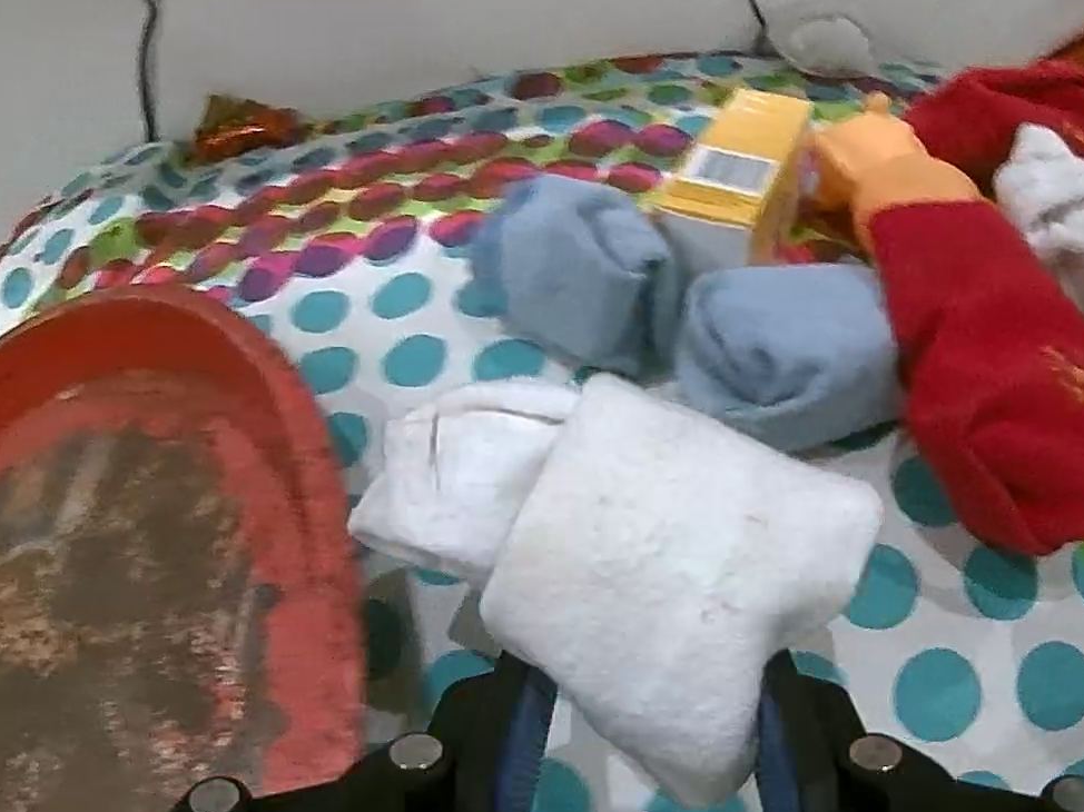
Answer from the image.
Input: To grasp the white sock located at (672, 578), what opening width is needed (cm)? Leave out the unit.
Output: 4.1
